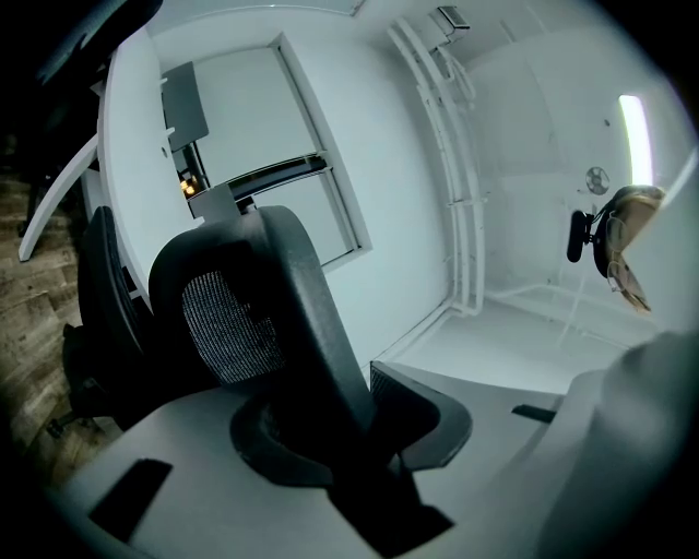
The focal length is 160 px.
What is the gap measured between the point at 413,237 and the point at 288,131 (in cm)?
137.4

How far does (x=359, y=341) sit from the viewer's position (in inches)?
56.94

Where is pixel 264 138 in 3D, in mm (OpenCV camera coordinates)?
(-586, -1004, 864)

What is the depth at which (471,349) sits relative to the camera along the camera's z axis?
5.205ft

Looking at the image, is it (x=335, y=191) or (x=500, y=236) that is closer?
(x=335, y=191)

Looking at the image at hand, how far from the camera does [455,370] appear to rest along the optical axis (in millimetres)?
1462

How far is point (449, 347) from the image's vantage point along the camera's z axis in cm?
171.8

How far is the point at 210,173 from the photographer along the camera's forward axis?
0.768m

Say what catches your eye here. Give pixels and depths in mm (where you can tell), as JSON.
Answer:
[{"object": "white wall", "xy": [394, 164], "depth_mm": 1228}, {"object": "chair", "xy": [299, 283]}]

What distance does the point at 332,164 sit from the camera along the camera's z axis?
1117 mm

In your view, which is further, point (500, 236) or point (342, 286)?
point (500, 236)

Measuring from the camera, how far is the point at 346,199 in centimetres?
122.7

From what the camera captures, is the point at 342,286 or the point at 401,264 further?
the point at 401,264

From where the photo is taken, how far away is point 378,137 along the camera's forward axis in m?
1.101

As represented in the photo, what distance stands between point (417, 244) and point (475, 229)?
0.599 m

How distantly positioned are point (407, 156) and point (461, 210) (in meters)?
0.732

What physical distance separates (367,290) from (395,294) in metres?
0.340

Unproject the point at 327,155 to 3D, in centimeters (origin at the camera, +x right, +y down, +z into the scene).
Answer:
(-17.1, -98.4, 110.1)
